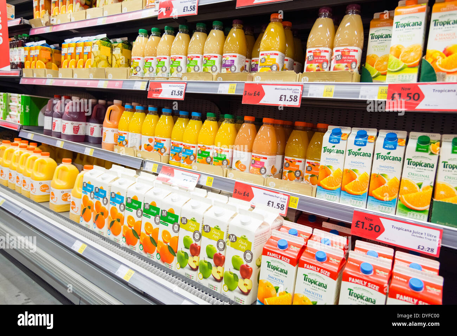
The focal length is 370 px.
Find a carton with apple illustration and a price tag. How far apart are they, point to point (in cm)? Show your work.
Carton with apple illustration: at (193, 236), depth ≈ 111.0 cm
Price tag: at (397, 233), depth ≈ 92.5 cm
Difference in the image plane ≈ 53.0 cm
Depth difference = 111.0 − 92.5 = 18.5 cm
Straight-line distance = √(difference in the image plane² + depth difference²) = √(53.0² + 18.5²) = 56.1 cm
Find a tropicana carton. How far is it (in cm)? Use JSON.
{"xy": [279, 268], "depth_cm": 93.3}
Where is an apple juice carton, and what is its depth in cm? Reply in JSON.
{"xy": [244, 256], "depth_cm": 101.1}
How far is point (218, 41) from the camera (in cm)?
135.4
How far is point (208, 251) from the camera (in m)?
1.08
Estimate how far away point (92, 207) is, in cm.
141.4
